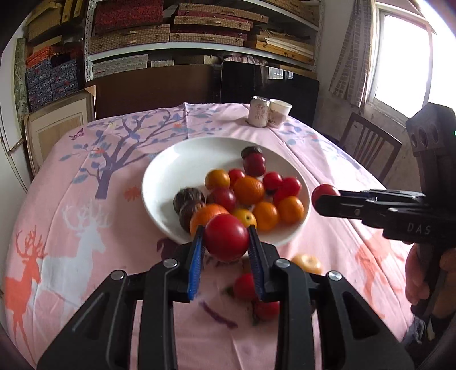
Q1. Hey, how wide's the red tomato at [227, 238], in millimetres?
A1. 31 millimetres

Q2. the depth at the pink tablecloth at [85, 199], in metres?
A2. It's 0.229 metres away.

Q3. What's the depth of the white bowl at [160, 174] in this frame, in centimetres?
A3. It's 26.6 centimetres away.

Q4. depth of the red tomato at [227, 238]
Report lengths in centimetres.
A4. The red tomato at [227, 238] sits about 10.3 centimetres away.

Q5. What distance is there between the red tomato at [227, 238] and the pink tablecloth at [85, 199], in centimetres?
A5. I'd say 27.0 centimetres.

